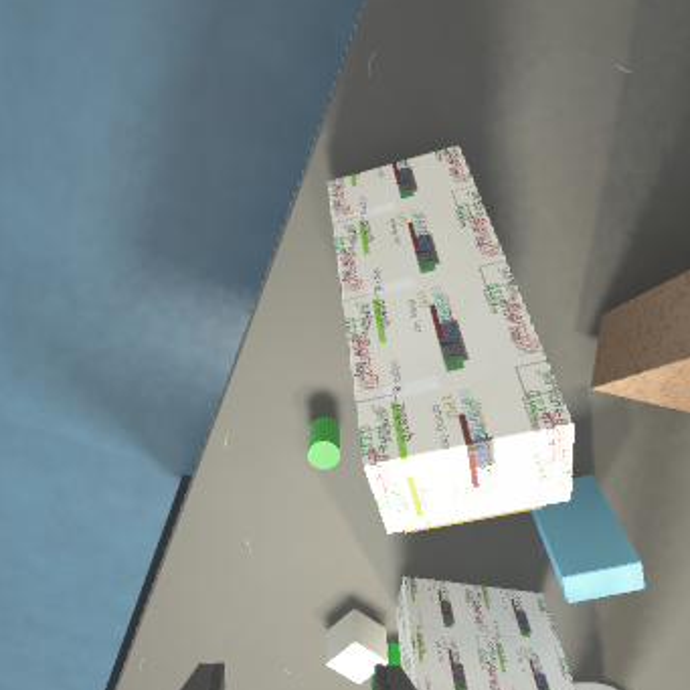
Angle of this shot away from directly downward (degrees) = 24
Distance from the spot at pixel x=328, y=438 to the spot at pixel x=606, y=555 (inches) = 7.0
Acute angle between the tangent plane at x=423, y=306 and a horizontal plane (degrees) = 70
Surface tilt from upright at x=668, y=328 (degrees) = 0
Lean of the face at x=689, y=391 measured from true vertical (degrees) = 38
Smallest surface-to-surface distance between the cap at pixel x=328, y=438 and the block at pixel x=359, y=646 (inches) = 6.1
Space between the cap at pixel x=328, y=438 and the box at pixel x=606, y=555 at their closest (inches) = 5.4
